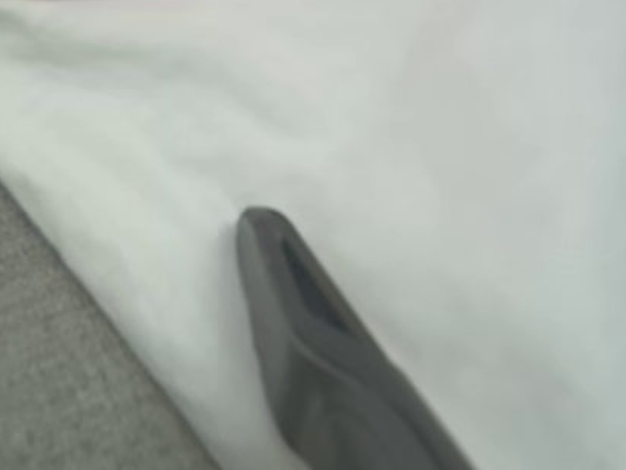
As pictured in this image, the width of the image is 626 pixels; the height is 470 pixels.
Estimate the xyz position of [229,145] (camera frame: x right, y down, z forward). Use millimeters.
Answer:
(-12, -13, 112)

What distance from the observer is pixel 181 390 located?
0.097 metres

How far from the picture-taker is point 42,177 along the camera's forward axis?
0.098 m

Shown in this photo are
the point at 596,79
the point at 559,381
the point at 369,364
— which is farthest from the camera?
the point at 596,79

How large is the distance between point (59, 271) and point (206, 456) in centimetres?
3.1

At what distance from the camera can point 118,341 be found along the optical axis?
0.098m

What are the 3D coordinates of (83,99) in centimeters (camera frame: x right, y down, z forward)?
(-3.4, -2.0, 10.7)

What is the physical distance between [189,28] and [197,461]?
0.065 meters

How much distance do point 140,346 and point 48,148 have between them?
0.031 meters

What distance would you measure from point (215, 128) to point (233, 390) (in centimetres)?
3.9

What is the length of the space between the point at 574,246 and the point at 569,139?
0.018 meters

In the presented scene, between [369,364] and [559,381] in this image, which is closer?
[369,364]

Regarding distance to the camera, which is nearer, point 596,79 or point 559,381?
point 559,381

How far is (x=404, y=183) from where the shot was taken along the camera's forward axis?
0.117 m

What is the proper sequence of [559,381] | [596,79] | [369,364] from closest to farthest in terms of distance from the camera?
[369,364] < [559,381] < [596,79]

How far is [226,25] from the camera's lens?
119mm

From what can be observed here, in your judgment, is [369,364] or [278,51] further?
[278,51]

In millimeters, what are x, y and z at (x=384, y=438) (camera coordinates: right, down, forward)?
(6, 19, 77)

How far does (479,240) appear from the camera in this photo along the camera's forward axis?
4.58 inches

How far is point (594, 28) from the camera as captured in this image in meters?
0.142

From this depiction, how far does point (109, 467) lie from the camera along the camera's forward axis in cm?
9.1

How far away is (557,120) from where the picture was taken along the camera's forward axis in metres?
0.129
